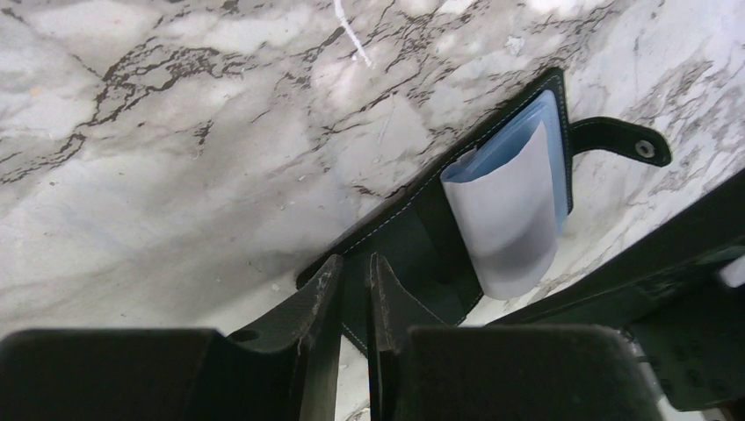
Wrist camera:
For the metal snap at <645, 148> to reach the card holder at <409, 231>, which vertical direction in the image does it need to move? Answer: down
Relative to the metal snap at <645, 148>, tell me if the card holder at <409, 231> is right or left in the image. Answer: left
